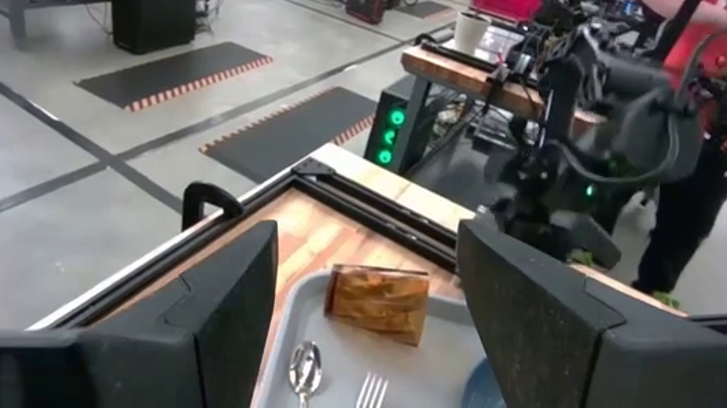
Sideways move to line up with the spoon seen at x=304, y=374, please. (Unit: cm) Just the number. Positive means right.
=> -4.2
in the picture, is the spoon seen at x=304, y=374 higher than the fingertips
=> no
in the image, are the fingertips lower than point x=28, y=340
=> no
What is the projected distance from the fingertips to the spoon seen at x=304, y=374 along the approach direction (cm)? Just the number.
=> 27.8
